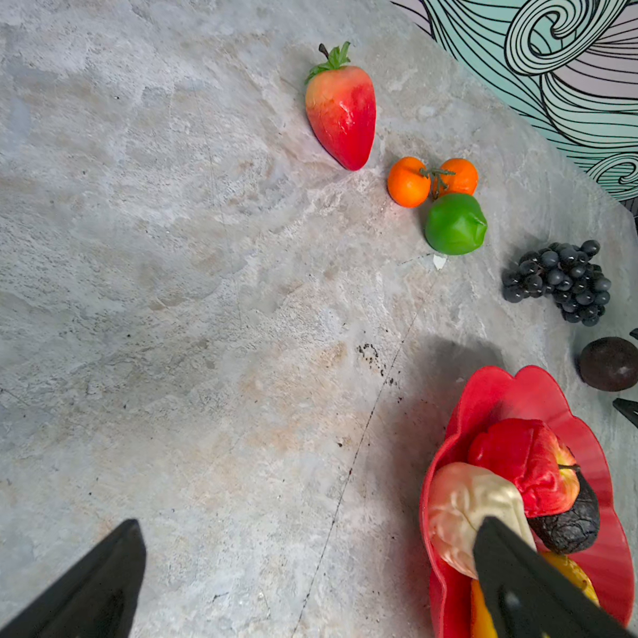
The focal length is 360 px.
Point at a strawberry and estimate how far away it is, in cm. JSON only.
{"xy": [340, 87], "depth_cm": 28.1}
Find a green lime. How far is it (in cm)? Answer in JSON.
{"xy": [457, 224], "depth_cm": 33.0}
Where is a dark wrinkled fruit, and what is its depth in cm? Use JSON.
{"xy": [610, 357], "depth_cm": 41.7}
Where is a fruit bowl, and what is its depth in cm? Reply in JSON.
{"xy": [500, 395], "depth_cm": 30.6}
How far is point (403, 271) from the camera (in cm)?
33.4
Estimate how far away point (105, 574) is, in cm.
7.4
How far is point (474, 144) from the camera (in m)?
0.457
